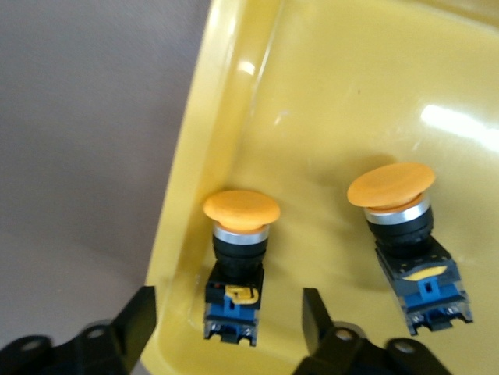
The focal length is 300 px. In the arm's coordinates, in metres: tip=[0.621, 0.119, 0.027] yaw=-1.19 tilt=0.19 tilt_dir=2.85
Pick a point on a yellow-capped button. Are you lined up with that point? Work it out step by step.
Yellow-capped button: at (243, 211)
Where the gripper would land: (231, 298)
Offset right in the image ≈ 0.008 m
Offset up in the image ≈ 0.052 m
Image right, in the arm's axes = (cos(yaw), sin(yaw)) = (cos(-1.19), sin(-1.19)) = (0.372, -0.928)
Image up, in the arm's axes = (-sin(yaw), cos(yaw)) = (0.928, 0.372)
Move = offset right × image right + offset up × image up = 0.008 × (0.372, -0.928) + 0.052 × (0.928, 0.372) = (0.051, 0.012) m
Target = tip + move = (0.621, 0.119) + (0.051, 0.012) = (0.672, 0.131) m
Distance to move = √(0.051² + 0.012²) = 0.052 m
Lined up (within 0.02 m)? 0.052 ≥ 0.02, so no
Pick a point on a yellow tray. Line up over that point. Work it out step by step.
Yellow tray: at (314, 94)
Where the gripper would land: (231, 298)
Offset right in the image ≈ 0.043 m
Offset up in the image ≈ 0.107 m
Image right, in the arm's axes = (cos(yaw), sin(yaw)) = (cos(-1.19), sin(-1.19)) = (0.372, -0.928)
Image up, in the arm's axes = (-sin(yaw), cos(yaw)) = (0.928, 0.372)
Move = offset right × image right + offset up × image up = 0.043 × (0.372, -0.928) + 0.107 × (0.928, 0.372) = (0.115, 0.000) m
Target = tip + move = (0.621, 0.119) + (0.115, 0.000) = (0.736, 0.119) m
Distance to move = √(0.115² + 0.000²) = 0.115 m
Lined up before the move (within 0.02 m)? 0.115 ≥ 0.02, so no
